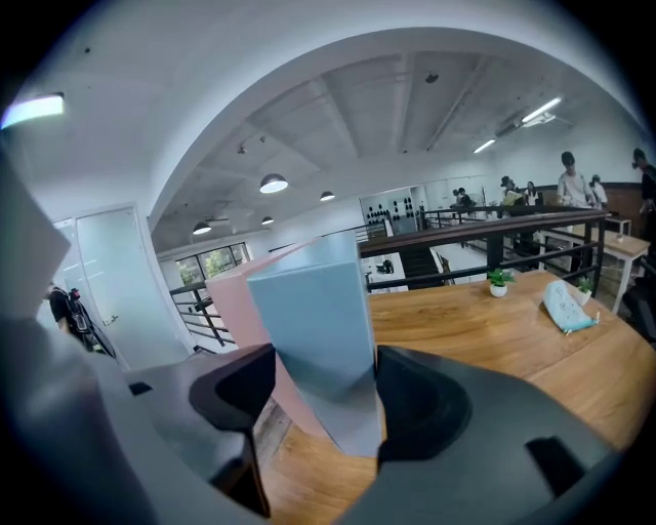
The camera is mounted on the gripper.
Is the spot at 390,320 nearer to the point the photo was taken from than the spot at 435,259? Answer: yes
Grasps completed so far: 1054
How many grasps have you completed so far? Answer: I have completed 1054 grasps so far.
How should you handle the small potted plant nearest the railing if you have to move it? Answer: Grip it gently by the pot and keep it upright so the leaves aren't crushed and nothing spills.
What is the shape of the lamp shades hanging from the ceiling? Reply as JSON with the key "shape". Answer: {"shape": "dome"}
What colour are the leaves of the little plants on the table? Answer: Bright green
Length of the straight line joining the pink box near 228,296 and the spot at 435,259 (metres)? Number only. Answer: 5.86
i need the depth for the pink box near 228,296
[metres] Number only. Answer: 0.12
